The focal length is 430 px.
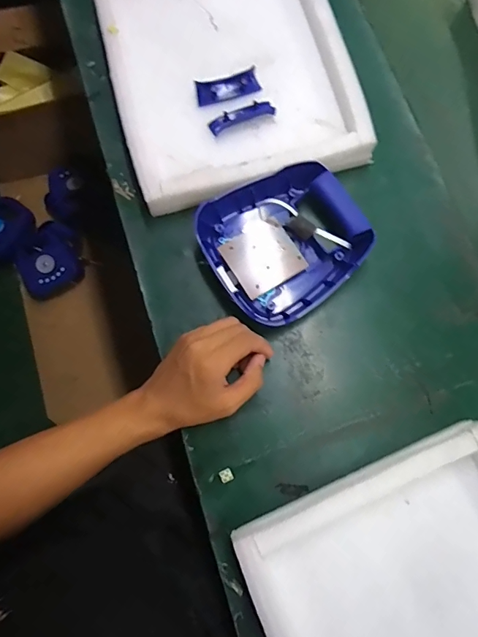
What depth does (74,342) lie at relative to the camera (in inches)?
51.45

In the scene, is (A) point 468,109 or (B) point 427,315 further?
(A) point 468,109

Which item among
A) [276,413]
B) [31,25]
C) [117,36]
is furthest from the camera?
[31,25]

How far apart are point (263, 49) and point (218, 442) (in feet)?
1.661

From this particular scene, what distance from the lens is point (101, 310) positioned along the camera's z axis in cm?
133.1

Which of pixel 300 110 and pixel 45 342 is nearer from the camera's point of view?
pixel 300 110

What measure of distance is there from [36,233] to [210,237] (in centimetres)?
96.6

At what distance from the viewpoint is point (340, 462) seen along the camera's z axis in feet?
1.546

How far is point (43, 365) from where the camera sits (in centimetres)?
127.0

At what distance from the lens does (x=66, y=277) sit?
123.8cm

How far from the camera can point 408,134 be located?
562 millimetres

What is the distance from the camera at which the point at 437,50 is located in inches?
23.83

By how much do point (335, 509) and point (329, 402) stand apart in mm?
112

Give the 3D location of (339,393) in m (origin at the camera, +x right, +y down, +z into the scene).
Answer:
(0.114, 0.085, 0.490)

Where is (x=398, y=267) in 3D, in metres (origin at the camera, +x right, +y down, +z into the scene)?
(0.197, -0.063, 0.533)

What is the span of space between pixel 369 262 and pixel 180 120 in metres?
0.294

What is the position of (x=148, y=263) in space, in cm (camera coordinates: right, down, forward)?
(-11.0, -6.7, 52.6)

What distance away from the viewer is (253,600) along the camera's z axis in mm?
402

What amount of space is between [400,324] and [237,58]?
402 mm

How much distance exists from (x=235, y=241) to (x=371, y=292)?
0.584ft

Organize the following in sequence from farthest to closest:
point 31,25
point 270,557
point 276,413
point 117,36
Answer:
1. point 31,25
2. point 117,36
3. point 276,413
4. point 270,557

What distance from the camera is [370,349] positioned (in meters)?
0.509
